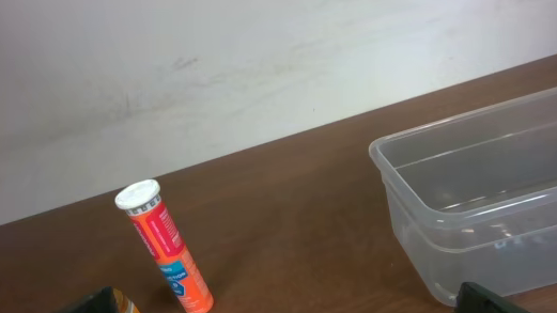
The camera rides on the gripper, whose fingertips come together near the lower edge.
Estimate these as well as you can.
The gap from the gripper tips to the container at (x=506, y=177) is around 13.3 inches.
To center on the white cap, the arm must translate left.
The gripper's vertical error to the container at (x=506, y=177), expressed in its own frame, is 3.1 inches down.
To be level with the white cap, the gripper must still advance 6.4 inches.
